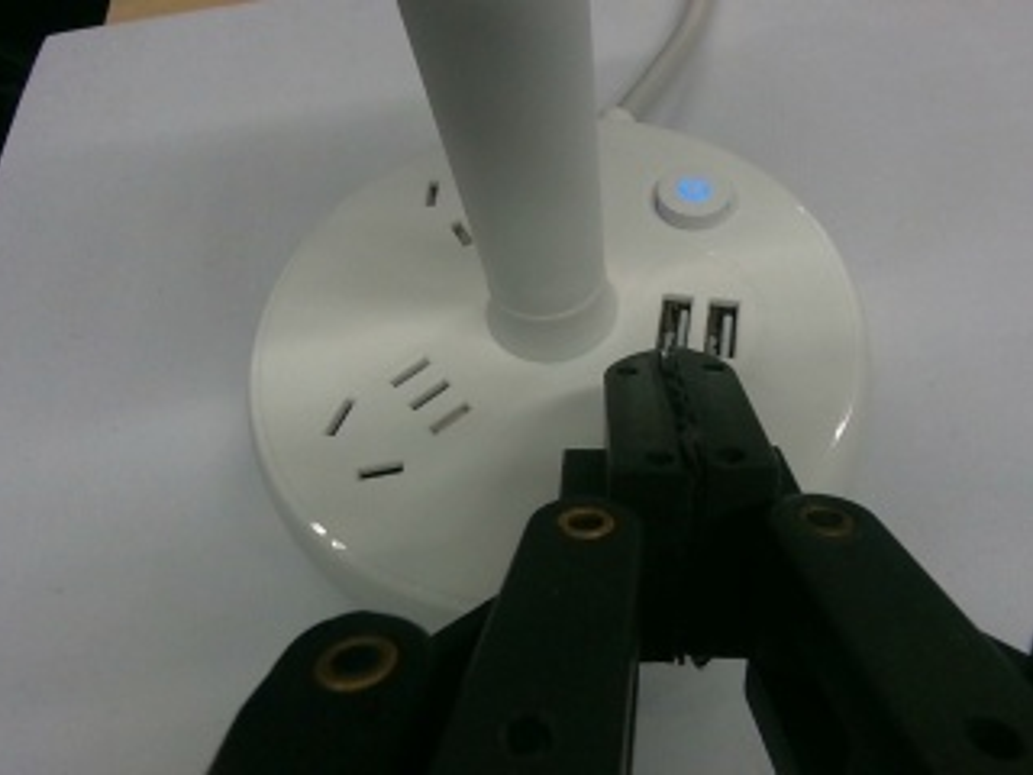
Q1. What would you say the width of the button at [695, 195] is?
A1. A grasp on the button at [695, 195] requires a jaw opening of about 0.016 m.

